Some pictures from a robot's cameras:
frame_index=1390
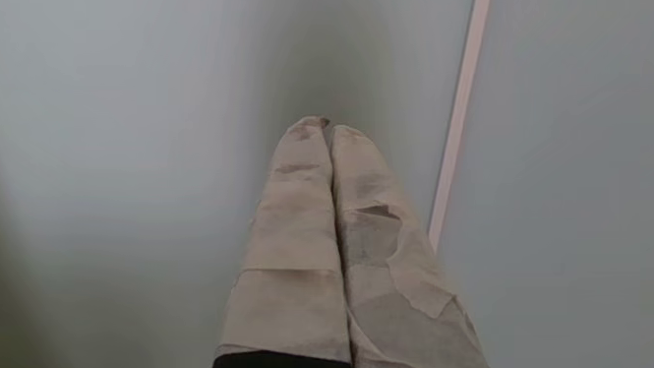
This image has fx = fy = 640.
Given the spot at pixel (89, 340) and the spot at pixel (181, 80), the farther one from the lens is the spot at pixel (89, 340).
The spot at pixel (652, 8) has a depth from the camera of 50.2 centimeters.
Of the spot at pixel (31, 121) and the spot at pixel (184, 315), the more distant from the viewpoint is the spot at pixel (184, 315).
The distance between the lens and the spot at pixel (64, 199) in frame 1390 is 58.7 centimeters.
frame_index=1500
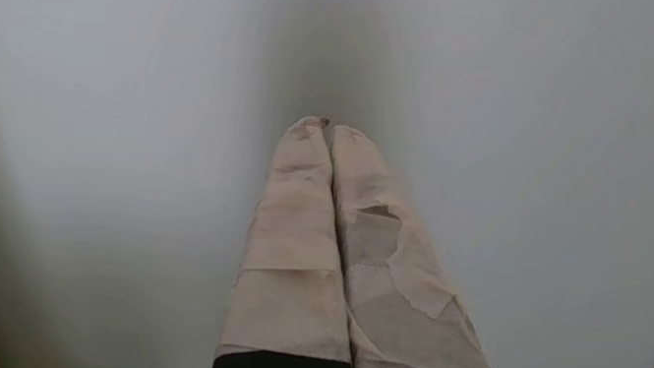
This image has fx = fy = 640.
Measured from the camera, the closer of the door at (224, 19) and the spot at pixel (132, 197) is the door at (224, 19).
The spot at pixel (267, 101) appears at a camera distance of 55.1 centimeters.
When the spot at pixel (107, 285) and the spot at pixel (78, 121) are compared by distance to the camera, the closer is the spot at pixel (78, 121).
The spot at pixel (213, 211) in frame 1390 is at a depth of 60.2 centimeters.
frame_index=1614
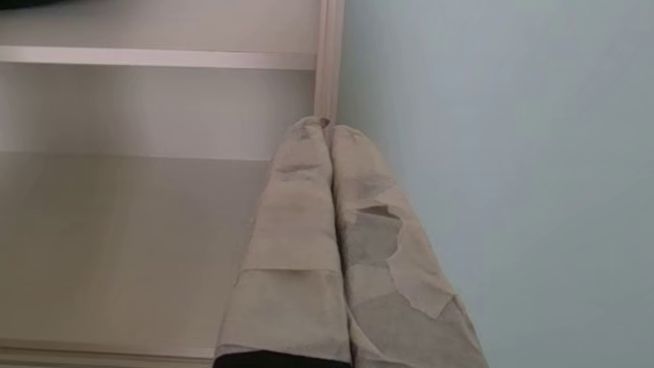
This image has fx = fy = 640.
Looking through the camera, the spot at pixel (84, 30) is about 59.8 centimeters away.
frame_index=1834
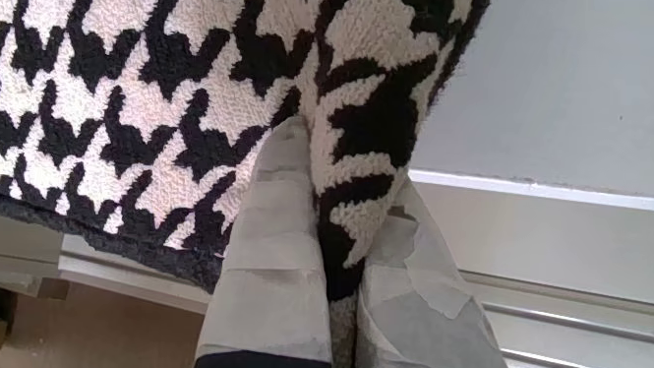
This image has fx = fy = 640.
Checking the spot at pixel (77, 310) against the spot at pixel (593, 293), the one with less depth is the spot at pixel (593, 293).
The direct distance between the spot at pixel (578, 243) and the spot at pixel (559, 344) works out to 9.3 centimeters.
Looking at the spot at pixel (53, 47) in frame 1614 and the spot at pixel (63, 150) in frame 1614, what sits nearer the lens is the spot at pixel (53, 47) in frame 1614.
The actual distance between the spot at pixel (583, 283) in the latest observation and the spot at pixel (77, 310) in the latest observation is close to 67.5 centimeters.
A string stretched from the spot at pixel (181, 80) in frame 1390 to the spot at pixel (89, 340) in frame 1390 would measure 35.7 centimeters.
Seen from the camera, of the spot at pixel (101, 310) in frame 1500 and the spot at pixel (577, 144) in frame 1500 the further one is the spot at pixel (101, 310) in frame 1500.
